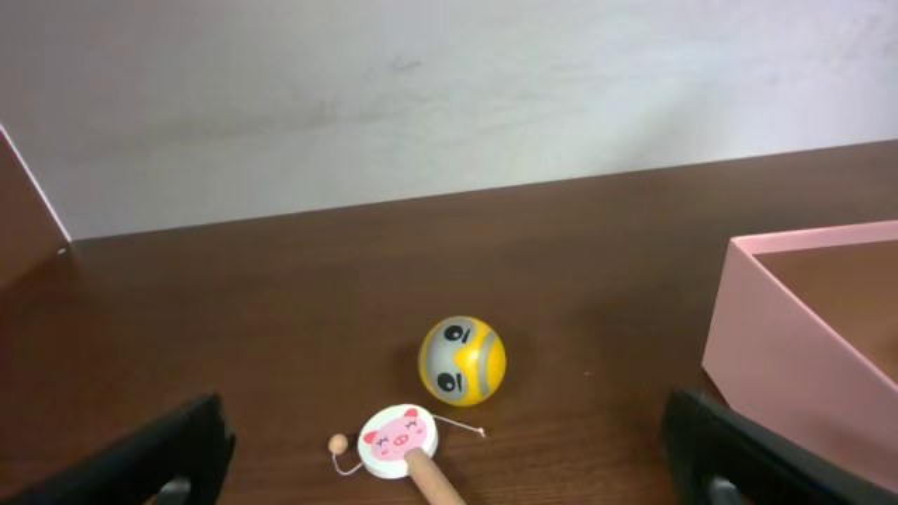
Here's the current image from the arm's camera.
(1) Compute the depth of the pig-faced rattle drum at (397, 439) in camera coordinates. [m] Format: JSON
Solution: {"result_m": 0.281}
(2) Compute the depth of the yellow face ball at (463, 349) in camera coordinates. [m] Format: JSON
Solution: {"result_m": 0.282}
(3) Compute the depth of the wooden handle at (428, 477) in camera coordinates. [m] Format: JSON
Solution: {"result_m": 0.255}
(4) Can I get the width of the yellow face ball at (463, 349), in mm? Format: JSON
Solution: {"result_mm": 55}
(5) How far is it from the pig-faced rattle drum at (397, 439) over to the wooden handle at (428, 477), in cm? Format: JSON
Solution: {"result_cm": 3.5}
